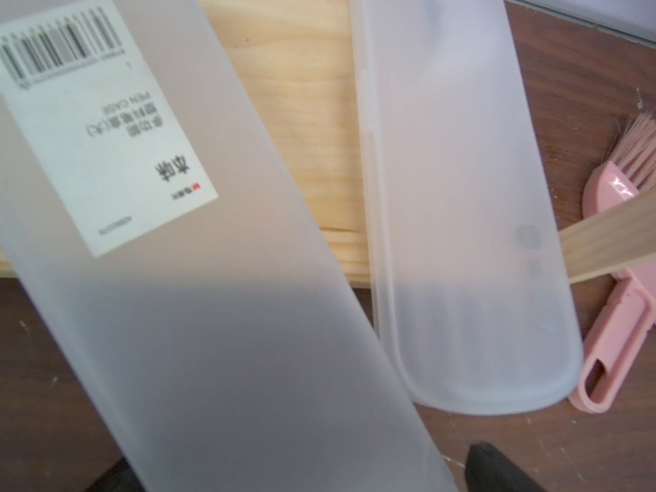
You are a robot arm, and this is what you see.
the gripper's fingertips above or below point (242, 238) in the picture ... below
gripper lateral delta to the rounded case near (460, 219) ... 5.5 cm right
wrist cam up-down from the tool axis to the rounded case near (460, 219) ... 5.2 cm up
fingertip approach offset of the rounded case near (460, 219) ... 5.1 cm
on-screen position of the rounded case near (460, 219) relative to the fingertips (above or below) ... above
